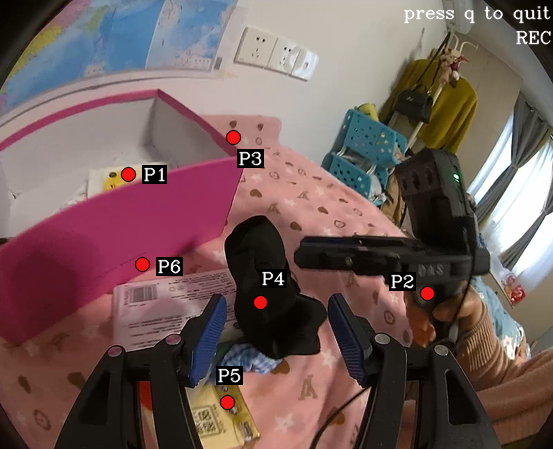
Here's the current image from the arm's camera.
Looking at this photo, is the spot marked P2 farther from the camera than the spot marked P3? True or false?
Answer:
False
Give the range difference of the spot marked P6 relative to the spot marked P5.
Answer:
2.1 in
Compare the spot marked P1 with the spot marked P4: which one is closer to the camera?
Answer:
The spot marked P4
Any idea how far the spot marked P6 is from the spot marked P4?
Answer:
4.7 in
